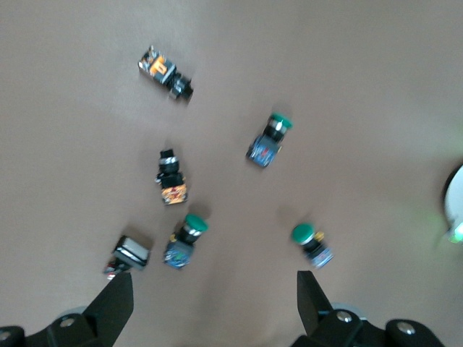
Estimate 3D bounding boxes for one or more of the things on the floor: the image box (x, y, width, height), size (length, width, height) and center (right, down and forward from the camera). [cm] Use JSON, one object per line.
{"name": "small robot with green cap", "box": [164, 214, 44, 55], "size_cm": [8.2, 3.9, 3.2], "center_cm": [-7.1, 9.8, 42.1]}
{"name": "small robot with green cap", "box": [247, 113, 46, 55], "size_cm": [8.0, 3.7, 3.0], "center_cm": [5.5, -5.2, 42.5]}

